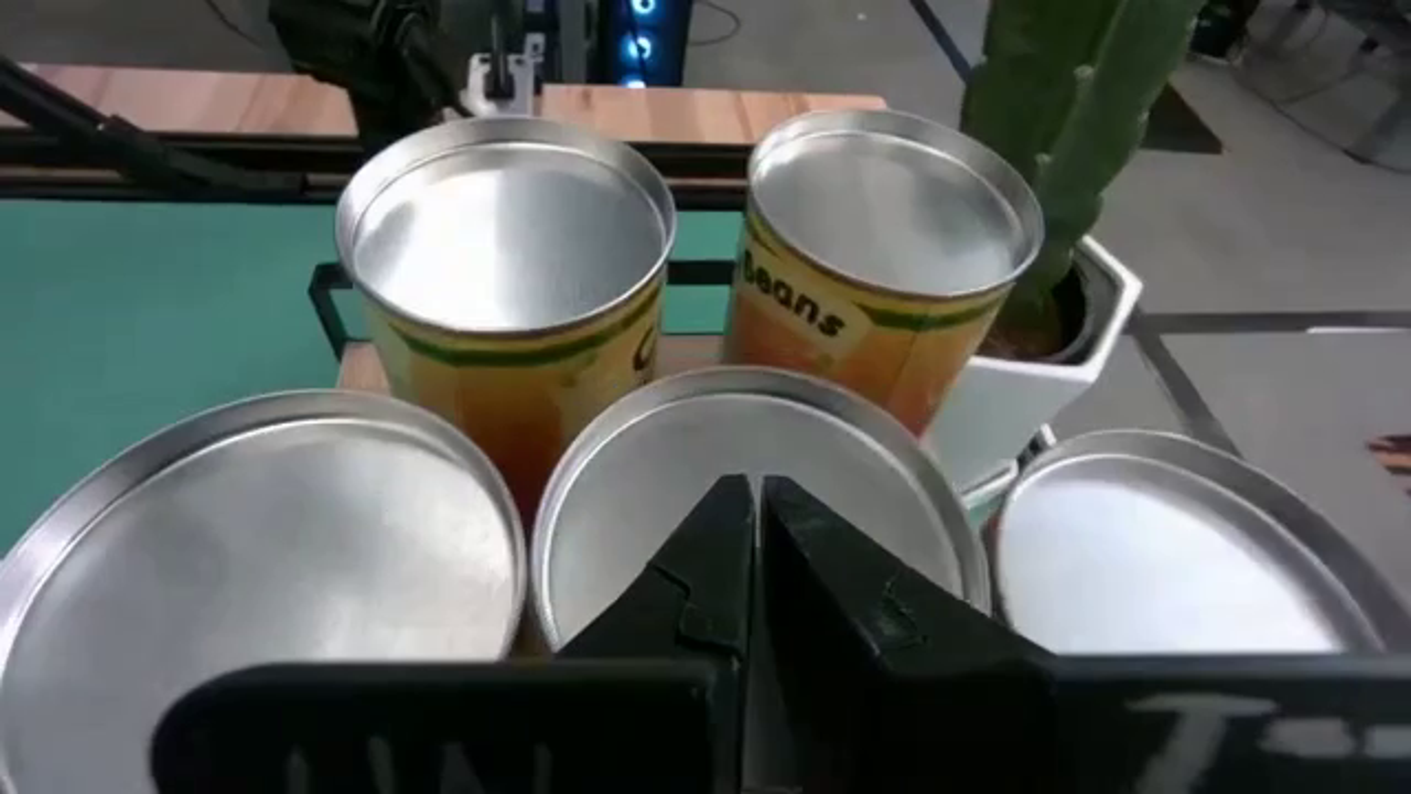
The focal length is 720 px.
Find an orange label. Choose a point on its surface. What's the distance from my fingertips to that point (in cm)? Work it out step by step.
Where the fingertips would meet: pixel (771, 514), depth ≈ 10.9 cm
Orange label: pixel (889, 342), depth ≈ 15.1 cm
Ahead = object depth − fingertip depth = 15.1 − 10.9 = 4.2 cm
Right of the fingertips ≈ 2.9 cm
Down from the fingertips ≈ -2.9 cm
Straight-line distance = √(ahead² + right² + down²) = √(4.2² + 2.9² + (-2.9)²) = 5.9 cm
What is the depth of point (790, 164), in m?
0.166
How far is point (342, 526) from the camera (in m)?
0.106
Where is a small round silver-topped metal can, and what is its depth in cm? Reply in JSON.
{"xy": [728, 420], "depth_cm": 12.1}
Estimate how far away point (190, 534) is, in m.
0.101
